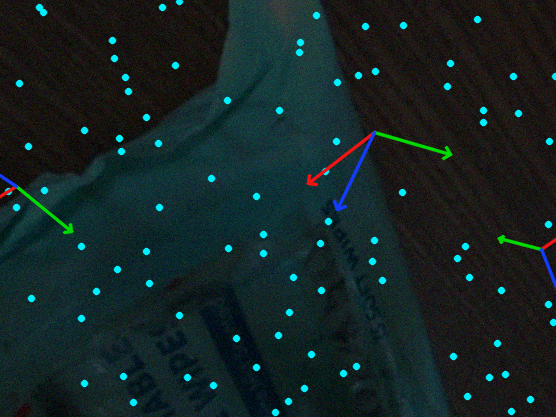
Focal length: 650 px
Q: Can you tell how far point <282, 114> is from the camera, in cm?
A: 9.6
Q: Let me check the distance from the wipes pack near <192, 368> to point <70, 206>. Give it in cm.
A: 2.7
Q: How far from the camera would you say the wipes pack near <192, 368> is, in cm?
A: 8.3
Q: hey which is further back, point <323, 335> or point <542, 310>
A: point <542, 310>
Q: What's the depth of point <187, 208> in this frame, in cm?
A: 8.7
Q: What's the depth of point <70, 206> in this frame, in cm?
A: 8.2
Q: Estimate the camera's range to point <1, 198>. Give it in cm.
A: 9.0
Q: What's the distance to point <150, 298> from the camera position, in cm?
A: 8.2
